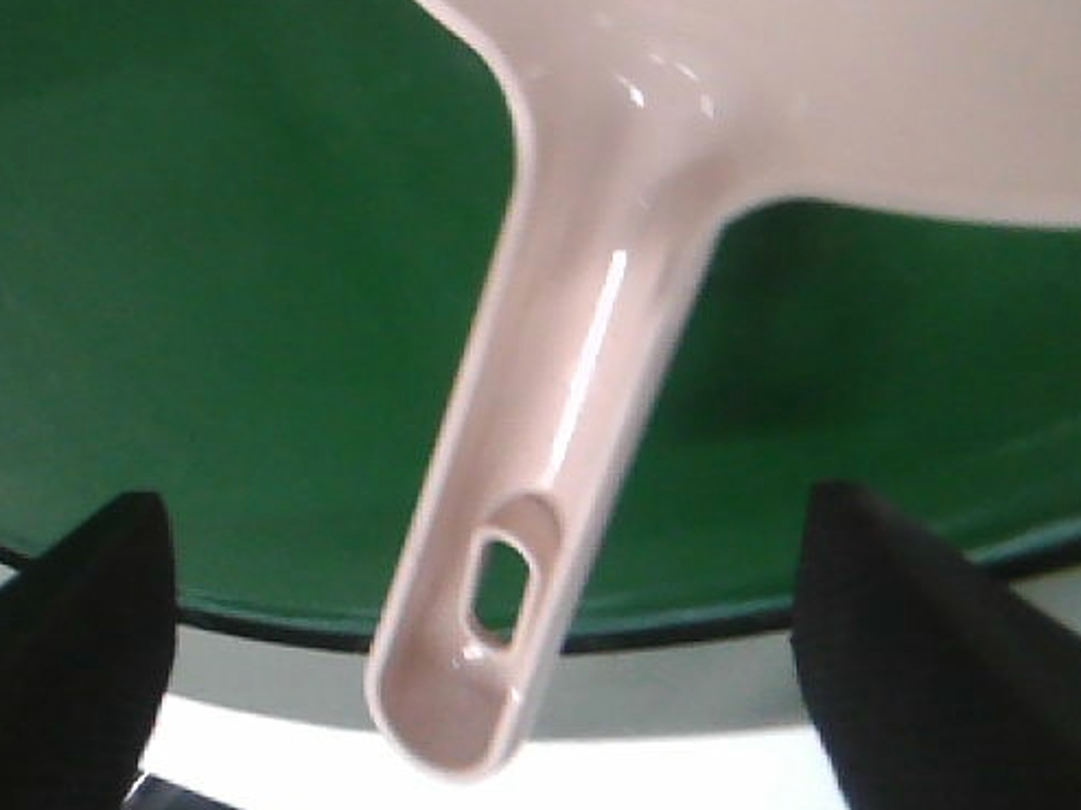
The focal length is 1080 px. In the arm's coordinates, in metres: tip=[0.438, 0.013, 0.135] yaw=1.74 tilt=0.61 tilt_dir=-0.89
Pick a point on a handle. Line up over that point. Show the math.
Handle: at (554, 403)
Going straight down, the gripper lands at: (650, 341)
Gap right in the image ≈ -0.013 m
Gap up in the image ≈ -0.016 m
Image right, in the arm's axes = (cos(yaw), sin(yaw)) = (cos(1.74), sin(1.74)) = (-0.168, 0.986)
Image up, in the arm's axes = (-sin(yaw), cos(yaw)) = (-0.986, -0.168)
Move = gap right × image right + gap up × image up = -0.013 × (-0.168, 0.986) + (-0.016) × (-0.986, -0.168) = (0.018, -0.010) m
Goal = tip + move = (0.438, 0.013) + (0.018, -0.010) = (0.456, 0.003) m
Distance to move = √(0.018² + (-0.010)²) = 0.021 m
Lined up already (within 0.02 m)? 0.021 ≥ 0.02, so no
